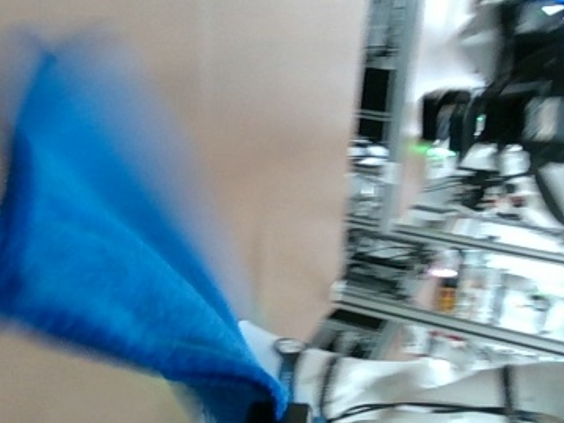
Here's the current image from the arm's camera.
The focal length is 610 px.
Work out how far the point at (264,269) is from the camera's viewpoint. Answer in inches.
Depth: 45.9 inches.
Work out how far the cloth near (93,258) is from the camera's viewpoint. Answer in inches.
Depth: 7.5 inches.
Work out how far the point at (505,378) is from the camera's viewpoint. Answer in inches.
Depth: 32.5 inches.
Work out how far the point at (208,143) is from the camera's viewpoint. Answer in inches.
Depth: 34.7 inches.
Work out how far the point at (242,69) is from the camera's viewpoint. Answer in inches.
Depth: 36.8 inches.
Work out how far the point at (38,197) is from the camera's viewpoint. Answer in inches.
Depth: 8.0 inches.
